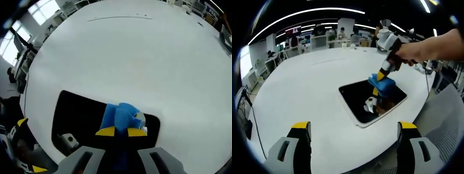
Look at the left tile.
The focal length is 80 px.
(1) Tell me by how much the big white table at pixel (144, 56) is farther from the camera than the cloth at pixel (120, 115). Reply in plain English.
Solution: Approximately 6.1 cm.
(2) how far the big white table at pixel (144, 56) from the cloth at pixel (120, 115)
Reply in plain English.
Solution: Best guess: 13.3 cm.
(3) is point (171, 40) closer than 10 cm to the camera
Answer yes or no.
Solution: no
(4) Need depth of point (68, 149) from the camera. Reply in plain English.
Solution: Depth: 12.5 cm.
(5) Please estimate how far point (169, 112) lies from point (46, 93). Reply in plain English.
Solution: I get 32.6 cm.
(6) Which is farther away in this picture, point (72, 62) or point (132, 133)? Reply in plain English.
Solution: Farther: point (72, 62)
